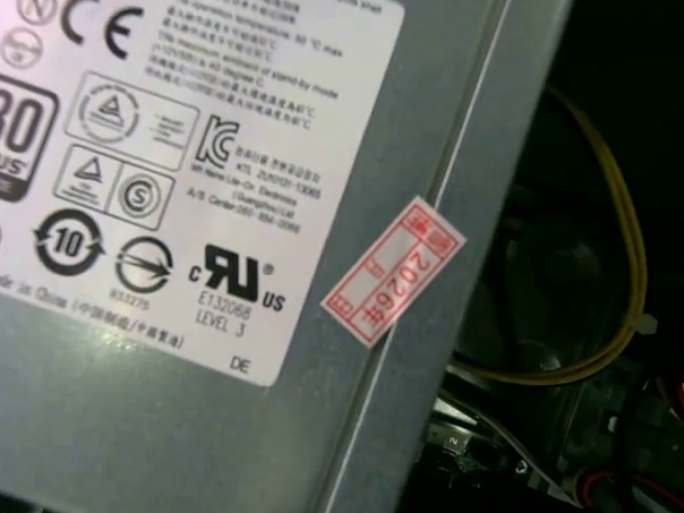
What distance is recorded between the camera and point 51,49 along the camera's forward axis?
0.046 m

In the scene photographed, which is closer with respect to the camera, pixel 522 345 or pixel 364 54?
pixel 364 54

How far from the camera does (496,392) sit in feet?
0.639

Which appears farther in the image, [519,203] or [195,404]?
[519,203]

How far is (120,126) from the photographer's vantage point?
0.046 meters

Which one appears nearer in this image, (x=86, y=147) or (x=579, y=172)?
(x=86, y=147)

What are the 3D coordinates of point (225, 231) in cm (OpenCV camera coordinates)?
(-1.2, -0.3, 4.6)

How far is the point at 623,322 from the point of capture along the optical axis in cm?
12.2

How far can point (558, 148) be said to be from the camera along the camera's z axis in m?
0.152

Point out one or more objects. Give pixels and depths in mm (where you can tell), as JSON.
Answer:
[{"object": "yellow wire", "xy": [638, 270]}, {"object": "power supply", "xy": [234, 257], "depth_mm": 46}]

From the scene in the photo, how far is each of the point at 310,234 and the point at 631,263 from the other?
0.106m

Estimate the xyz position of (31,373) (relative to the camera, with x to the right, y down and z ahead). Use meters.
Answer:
(-0.032, 0.012, 0.045)

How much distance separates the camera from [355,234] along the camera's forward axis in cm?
4.6

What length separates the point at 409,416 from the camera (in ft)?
0.150

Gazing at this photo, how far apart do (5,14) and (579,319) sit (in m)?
0.216

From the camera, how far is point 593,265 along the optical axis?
202 mm
